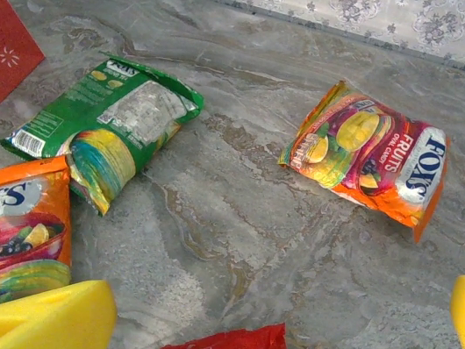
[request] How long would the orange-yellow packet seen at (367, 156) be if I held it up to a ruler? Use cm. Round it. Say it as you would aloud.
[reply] fifteen centimetres
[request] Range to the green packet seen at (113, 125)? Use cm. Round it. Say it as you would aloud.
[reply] thirty-one centimetres
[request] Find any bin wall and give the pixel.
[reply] not in this picture
